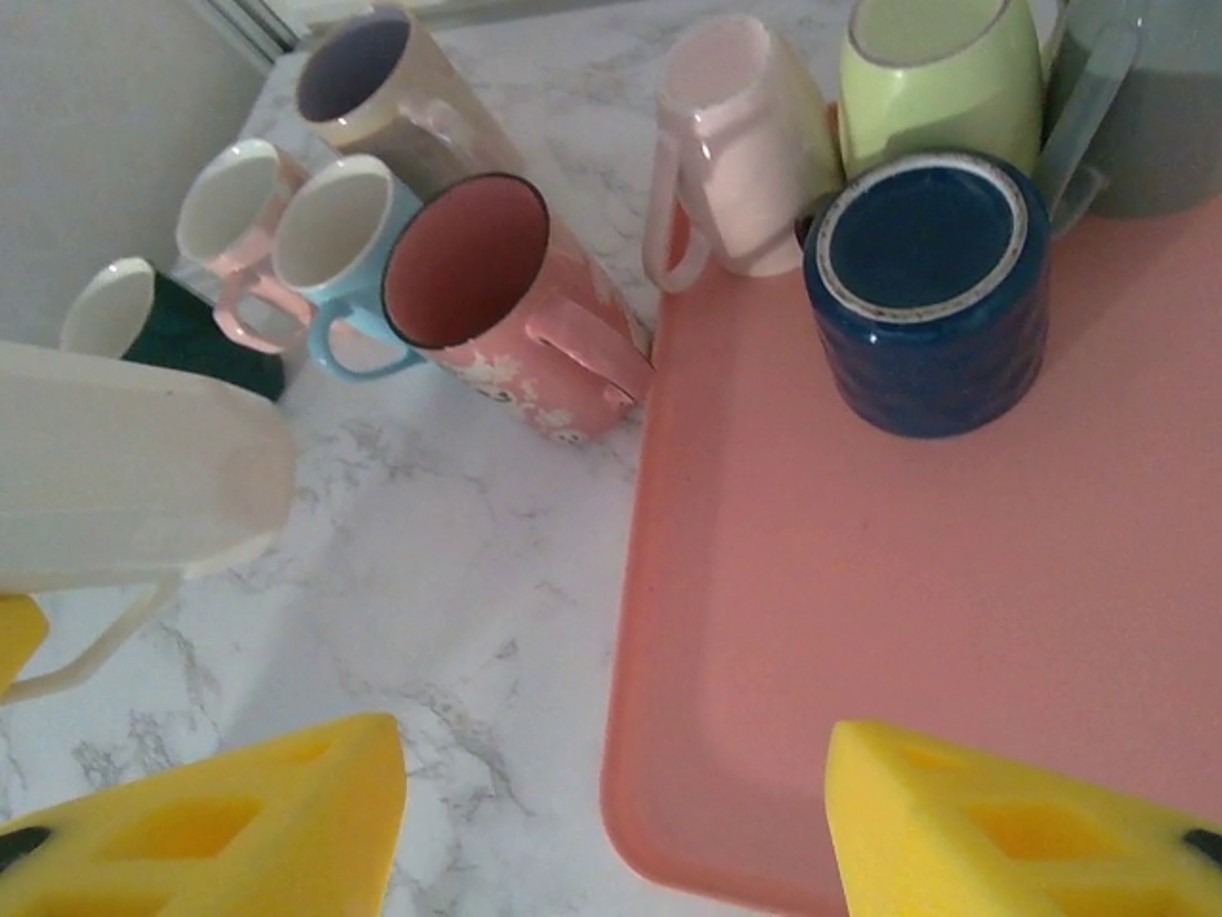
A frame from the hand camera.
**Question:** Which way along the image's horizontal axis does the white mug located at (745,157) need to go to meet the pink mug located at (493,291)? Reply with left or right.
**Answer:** left

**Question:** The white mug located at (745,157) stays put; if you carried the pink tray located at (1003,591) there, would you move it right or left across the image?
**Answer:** left

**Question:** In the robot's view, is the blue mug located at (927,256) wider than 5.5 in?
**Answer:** no

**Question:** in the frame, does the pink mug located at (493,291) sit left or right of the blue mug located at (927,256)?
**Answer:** left

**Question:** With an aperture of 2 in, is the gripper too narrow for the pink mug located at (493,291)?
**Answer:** yes

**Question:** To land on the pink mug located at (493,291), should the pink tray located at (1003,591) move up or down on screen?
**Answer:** up

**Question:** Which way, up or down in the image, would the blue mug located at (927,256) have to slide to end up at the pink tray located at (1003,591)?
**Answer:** down

